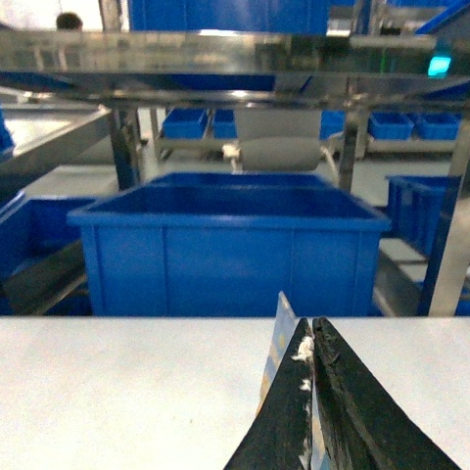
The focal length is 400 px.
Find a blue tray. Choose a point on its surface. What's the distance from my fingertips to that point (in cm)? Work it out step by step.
Where the fingertips would meet: pixel (311, 330), depth: about 10.0 cm
Blue tray: pixel (172, 250), depth: about 57.3 cm
Forward = object depth - fingertip depth = 57.3 - 10.0 = 47.3 cm
Right of the fingertips: about -16.0 cm
Down from the fingertips: about -1.0 cm
Total distance = sqrt(forward^2 + right^2 + down^2) = sqrt(47.3^2 + (-16.0)^2 + (-1.0)^2) = 49.9 cm
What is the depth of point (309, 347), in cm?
8.7
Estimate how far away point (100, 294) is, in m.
0.59
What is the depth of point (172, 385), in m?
0.43
